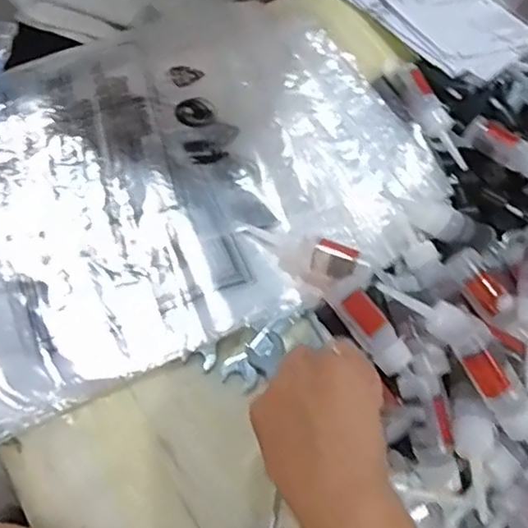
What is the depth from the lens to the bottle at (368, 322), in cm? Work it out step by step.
Edge pixels: (336, 285), (404, 368)
Physical size across the view ≈ 7.4 cm
Apparent size = √((404 - 336)² + (368 - 285)²) = 107 px
Focal length ≈ 640 px
Distance = focal length · physical size / apparent size = 640 · 7.4 / 107 = 44.3 cm
